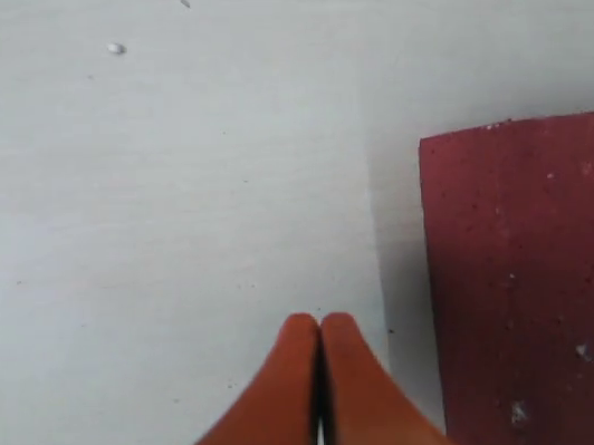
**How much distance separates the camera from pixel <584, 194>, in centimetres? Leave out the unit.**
14.9

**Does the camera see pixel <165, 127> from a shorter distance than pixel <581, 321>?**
no

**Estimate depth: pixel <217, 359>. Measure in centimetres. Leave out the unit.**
18.2

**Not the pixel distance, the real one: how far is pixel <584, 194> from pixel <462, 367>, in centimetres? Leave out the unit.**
6.7

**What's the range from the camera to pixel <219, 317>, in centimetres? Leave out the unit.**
18.1

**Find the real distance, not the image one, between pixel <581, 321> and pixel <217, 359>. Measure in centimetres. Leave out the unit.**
11.0

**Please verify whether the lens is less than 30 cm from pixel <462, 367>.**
yes

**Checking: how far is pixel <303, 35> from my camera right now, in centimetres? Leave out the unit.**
18.2

